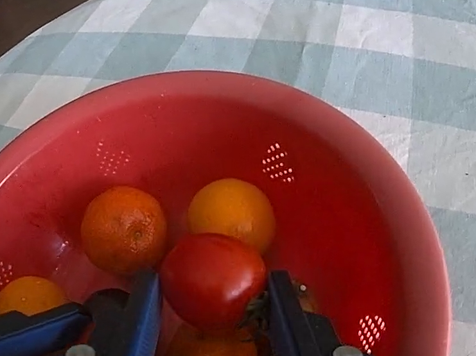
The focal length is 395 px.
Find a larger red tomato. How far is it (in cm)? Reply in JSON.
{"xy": [214, 279], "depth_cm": 11.3}
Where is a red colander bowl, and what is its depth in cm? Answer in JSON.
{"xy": [415, 223], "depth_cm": 10.9}
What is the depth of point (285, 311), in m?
0.100
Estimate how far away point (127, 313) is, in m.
0.098
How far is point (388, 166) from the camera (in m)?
0.122
